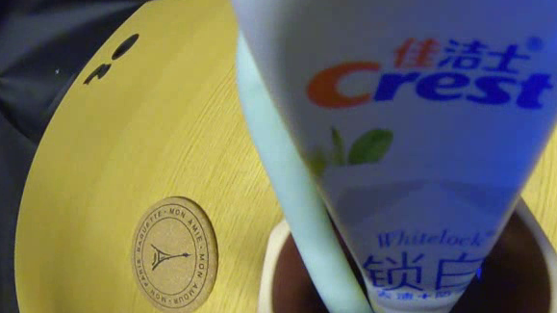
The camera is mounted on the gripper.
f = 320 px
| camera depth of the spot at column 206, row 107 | 26.0 centimeters. |
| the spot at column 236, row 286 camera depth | 18.1 centimeters. |
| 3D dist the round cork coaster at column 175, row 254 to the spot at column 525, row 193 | 23.9 centimeters. |
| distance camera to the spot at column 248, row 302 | 17.3 centimeters. |
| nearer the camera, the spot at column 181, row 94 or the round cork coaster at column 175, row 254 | The round cork coaster at column 175, row 254. |
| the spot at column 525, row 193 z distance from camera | 13.1 centimeters. |
